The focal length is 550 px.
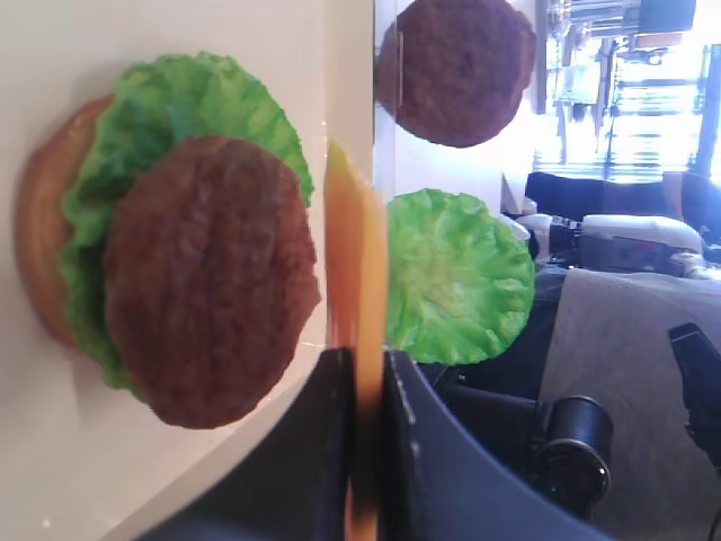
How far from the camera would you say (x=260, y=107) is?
210 mm

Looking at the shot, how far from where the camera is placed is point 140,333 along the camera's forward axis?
0.143 m

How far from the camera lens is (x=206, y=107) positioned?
18.6cm

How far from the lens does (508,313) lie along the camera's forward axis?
341 mm

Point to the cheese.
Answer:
(355, 259)

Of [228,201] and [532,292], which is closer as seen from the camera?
[228,201]

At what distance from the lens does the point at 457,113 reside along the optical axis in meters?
0.319

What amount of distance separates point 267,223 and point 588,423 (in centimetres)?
42.2

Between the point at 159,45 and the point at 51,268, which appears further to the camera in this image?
the point at 159,45

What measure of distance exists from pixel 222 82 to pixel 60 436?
124 mm

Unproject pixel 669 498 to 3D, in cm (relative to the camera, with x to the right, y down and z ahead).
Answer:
(25.9, 21.3, 46.8)

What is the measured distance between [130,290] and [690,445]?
498 mm

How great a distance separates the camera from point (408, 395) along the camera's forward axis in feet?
0.311

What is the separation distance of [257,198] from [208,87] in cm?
4.3

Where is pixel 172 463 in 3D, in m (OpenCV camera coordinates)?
(-0.074, 0.085, 0.218)

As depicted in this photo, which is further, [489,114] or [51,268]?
[489,114]

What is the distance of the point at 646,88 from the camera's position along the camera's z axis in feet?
14.827

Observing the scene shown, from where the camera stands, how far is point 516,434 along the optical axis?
0.489m
